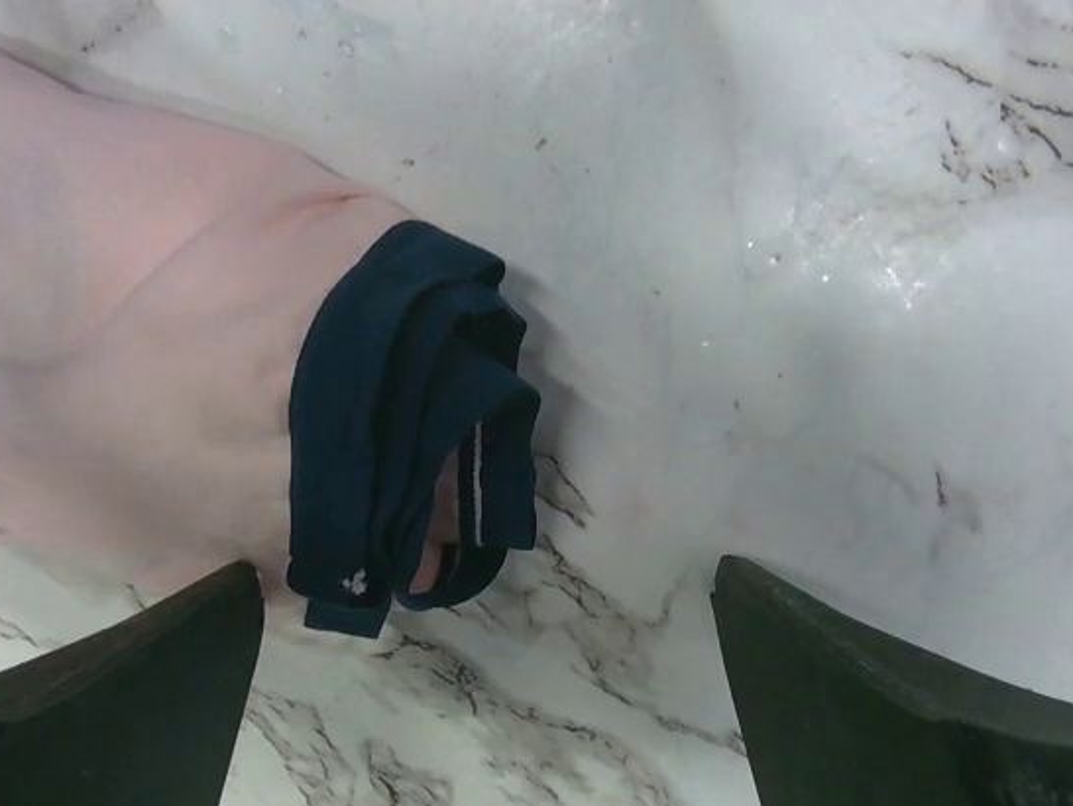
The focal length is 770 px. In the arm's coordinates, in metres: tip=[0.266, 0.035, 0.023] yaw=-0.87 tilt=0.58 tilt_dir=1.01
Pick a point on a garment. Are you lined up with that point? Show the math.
Garment: pixel (171, 345)
Spot straight below the gripper: (487, 572)
Gap right in the image ≈ -0.051 m
Gap up in the image ≈ 0.046 m
Image right, in the arm's axes = (cos(yaw), sin(yaw)) = (cos(-0.87), sin(-0.87)) = (0.645, -0.764)
Image up, in the arm's axes = (-sin(yaw), cos(yaw)) = (0.764, 0.645)
Move = gap right · image right + gap up · image up = -0.051 · (0.645, -0.764) + 0.046 · (0.764, 0.645) = (0.002, 0.069) m
New position = tip + move = (0.266, 0.035) + (0.002, 0.069) = (0.268, 0.104) m
Distance to move = √(0.002² + 0.069²) = 0.069 m
Lined up (within 0.02 m)? 0.069 ≥ 0.02, so no
